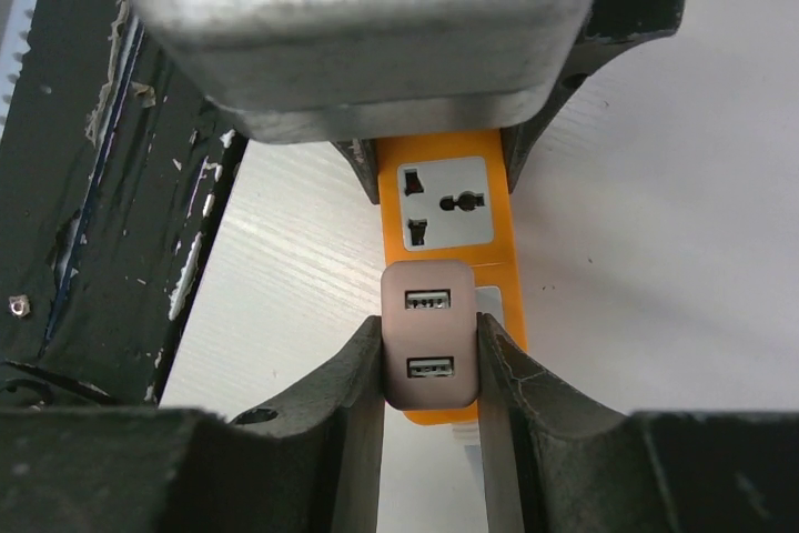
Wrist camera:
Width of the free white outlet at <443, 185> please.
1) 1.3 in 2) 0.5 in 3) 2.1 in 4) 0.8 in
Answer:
1)
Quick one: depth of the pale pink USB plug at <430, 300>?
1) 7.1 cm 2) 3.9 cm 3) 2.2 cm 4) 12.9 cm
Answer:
4)
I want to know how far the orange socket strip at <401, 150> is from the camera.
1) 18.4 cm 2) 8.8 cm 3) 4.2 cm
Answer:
1)
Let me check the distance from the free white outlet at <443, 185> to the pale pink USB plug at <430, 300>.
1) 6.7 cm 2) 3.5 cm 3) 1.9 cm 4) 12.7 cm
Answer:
1)
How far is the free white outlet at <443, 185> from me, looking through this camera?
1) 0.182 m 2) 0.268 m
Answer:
1)
